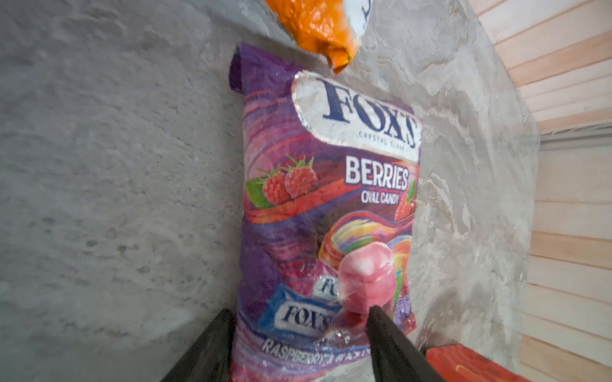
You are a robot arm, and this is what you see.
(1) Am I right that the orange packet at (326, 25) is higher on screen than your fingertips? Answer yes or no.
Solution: yes
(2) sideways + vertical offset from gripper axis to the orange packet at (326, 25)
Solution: 0.012 m to the right / 0.107 m up
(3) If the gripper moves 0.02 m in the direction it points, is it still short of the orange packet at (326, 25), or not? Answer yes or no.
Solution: yes
